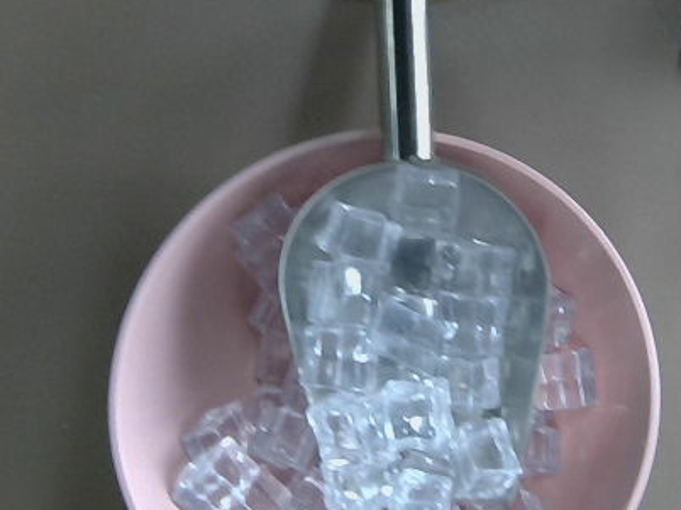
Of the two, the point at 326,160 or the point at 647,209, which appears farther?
the point at 647,209

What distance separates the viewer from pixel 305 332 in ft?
0.972

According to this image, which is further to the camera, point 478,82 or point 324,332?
point 478,82

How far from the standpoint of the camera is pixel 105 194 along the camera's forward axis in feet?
1.269

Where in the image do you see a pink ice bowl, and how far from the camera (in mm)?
(387, 409), 291 mm

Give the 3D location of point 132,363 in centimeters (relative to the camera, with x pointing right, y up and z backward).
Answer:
(-7.5, -3.9, -29.2)

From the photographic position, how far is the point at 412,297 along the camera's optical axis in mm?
293

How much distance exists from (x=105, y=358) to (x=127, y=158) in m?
0.096

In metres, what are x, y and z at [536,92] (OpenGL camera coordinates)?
(0.097, 0.081, -0.384)

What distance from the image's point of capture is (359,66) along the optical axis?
387 millimetres

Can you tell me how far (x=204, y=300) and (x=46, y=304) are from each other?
9.8 cm

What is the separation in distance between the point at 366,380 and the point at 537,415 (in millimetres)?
90

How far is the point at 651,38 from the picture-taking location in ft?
1.262

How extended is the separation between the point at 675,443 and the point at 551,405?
9.4 cm

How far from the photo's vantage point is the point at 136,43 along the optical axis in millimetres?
391

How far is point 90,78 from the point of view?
390mm

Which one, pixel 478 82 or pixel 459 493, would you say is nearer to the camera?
pixel 459 493

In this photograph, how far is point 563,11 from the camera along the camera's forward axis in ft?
1.269
